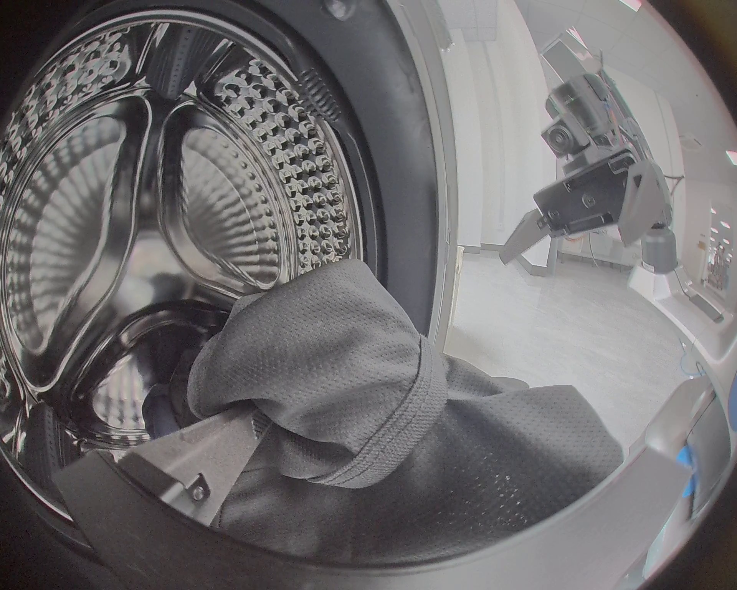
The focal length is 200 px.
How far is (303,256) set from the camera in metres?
0.374

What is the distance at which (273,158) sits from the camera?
0.905ft

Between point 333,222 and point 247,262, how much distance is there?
166 millimetres

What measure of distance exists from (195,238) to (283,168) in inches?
7.15

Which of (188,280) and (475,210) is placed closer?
(188,280)

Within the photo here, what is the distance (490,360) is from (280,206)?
79.7 centimetres

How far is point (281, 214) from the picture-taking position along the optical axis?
348 millimetres

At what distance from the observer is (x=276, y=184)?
1.029 feet

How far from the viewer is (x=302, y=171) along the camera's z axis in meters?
0.280

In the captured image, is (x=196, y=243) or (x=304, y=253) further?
(x=304, y=253)

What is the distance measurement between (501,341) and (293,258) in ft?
2.744

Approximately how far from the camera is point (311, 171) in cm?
27.4

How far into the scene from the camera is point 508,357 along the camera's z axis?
2.099 feet

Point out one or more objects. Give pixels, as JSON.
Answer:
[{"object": "drum", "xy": [231, 192]}]

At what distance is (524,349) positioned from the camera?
0.659m

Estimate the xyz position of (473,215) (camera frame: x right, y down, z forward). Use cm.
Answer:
(119.2, -89.5, 200.3)

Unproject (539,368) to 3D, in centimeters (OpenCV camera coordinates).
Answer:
(62.1, 26.8, 55.8)

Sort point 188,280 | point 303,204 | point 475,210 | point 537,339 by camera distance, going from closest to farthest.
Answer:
point 188,280 < point 303,204 < point 537,339 < point 475,210
